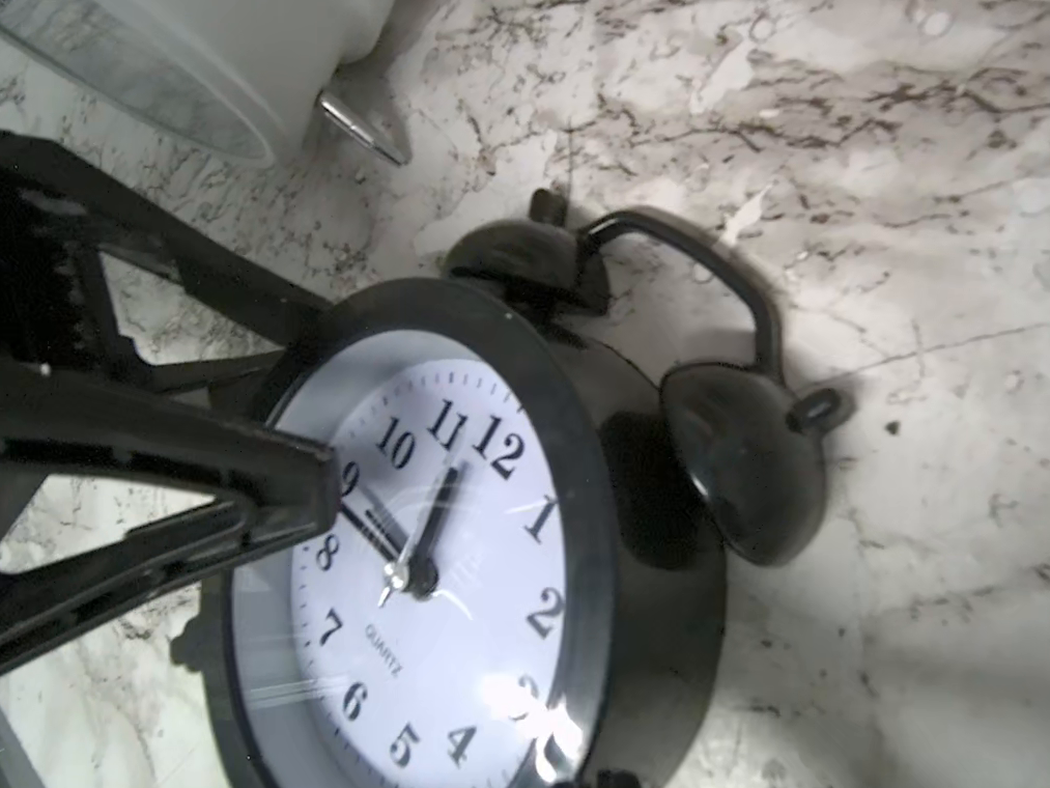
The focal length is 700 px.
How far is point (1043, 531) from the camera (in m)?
0.11
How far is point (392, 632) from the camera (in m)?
0.14
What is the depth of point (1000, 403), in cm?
11.3
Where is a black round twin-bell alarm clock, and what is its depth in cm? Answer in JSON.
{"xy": [474, 650], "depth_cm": 12.4}
